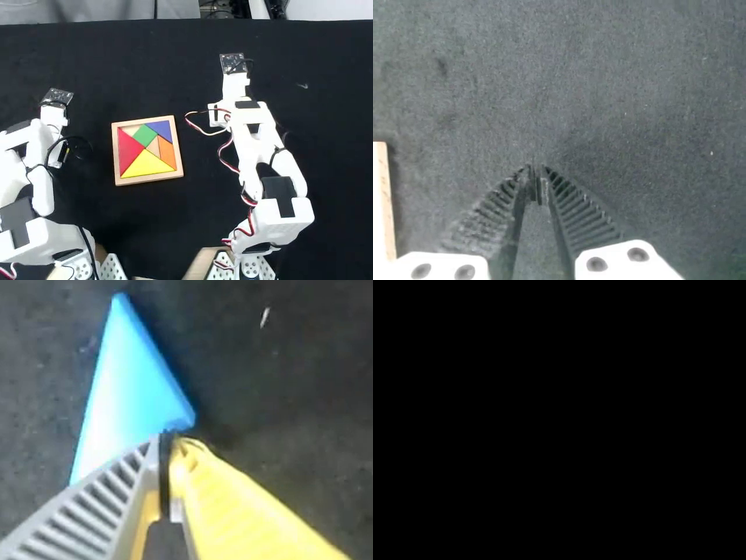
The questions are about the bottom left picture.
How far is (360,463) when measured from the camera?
0.426 feet

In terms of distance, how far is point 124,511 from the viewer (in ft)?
0.333

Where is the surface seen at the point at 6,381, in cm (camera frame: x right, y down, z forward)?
(-4.3, -0.9, 12.8)

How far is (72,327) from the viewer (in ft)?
0.396

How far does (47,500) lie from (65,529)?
1.84 inches

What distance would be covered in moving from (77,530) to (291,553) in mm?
37

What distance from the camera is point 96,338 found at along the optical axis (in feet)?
0.399

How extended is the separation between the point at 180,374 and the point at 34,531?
4.8cm

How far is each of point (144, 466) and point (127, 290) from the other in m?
0.039

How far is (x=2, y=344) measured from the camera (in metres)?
0.124

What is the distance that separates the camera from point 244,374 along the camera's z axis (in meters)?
0.122

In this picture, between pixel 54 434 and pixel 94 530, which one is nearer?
pixel 94 530

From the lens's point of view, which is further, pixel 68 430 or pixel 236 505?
pixel 68 430

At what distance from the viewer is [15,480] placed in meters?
0.139

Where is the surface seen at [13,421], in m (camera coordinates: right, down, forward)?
(-0.043, 0.000, 0.132)

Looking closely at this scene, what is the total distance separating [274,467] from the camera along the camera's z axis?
13.2 centimetres

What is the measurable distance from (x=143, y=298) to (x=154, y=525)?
0.197 feet

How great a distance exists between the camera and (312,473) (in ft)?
0.432

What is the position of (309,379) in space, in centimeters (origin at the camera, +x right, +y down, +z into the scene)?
(2.9, -0.9, 12.2)

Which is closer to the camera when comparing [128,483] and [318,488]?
[128,483]
